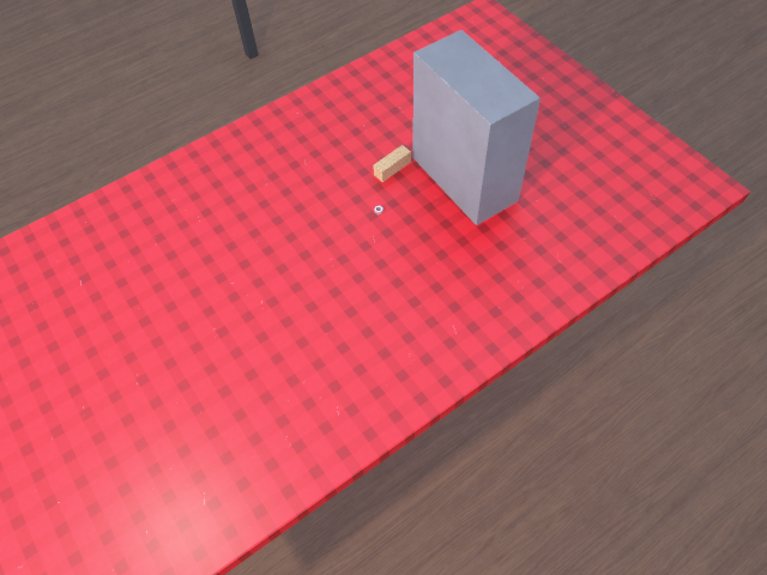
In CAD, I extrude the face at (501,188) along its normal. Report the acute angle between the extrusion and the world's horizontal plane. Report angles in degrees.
0 degrees.
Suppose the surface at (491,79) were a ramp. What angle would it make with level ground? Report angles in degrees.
0 degrees.
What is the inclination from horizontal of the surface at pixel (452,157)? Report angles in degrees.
90 degrees.
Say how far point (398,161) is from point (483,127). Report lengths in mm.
251 mm.
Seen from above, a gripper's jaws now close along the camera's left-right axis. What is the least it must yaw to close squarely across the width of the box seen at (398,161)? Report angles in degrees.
51 degrees.
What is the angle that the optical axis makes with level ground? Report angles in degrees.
58 degrees.
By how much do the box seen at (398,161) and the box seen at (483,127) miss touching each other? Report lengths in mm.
8 mm.
